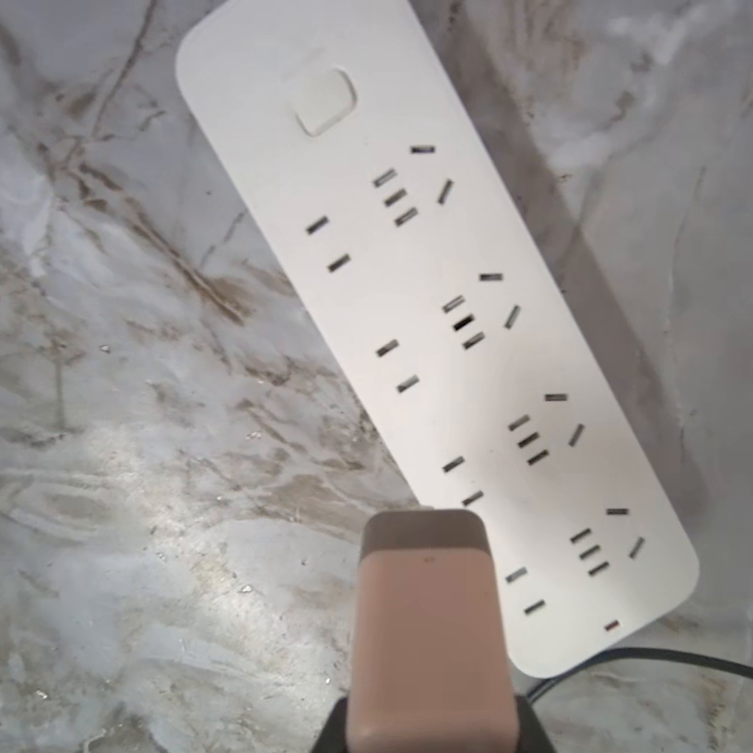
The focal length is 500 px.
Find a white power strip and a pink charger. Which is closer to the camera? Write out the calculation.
White power strip: pixel (423, 307), depth ≈ 16.0 cm
Pink charger: pixel (429, 637), depth ≈ 7.5 cm
Depths: 7.5 < 16.0
Closer to the camera: pink charger
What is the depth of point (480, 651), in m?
0.074
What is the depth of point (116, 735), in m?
0.212
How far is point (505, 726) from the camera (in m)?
0.070
